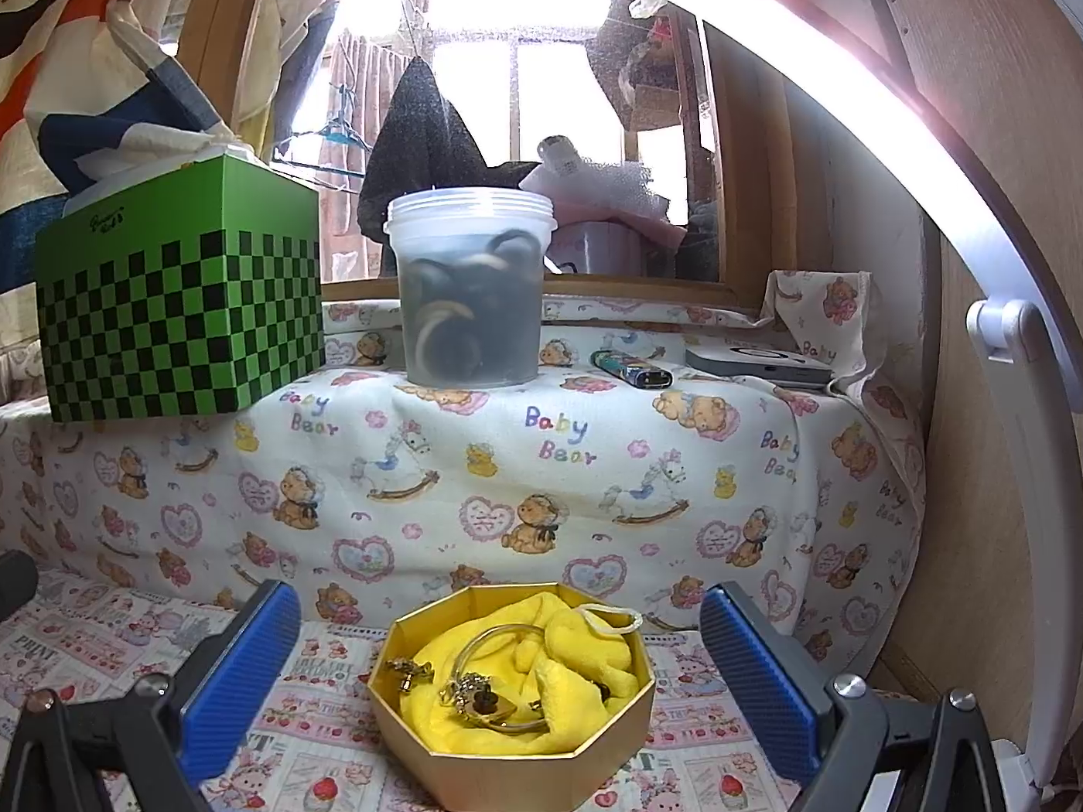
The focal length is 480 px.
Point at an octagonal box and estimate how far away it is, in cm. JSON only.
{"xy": [473, 785], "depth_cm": 14.0}
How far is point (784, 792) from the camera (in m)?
0.14
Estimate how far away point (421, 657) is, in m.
0.21
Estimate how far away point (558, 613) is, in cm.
22.2
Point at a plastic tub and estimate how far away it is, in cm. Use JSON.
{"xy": [468, 247], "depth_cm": 22.0}
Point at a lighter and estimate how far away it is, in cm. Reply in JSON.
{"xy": [631, 370], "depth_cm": 25.1}
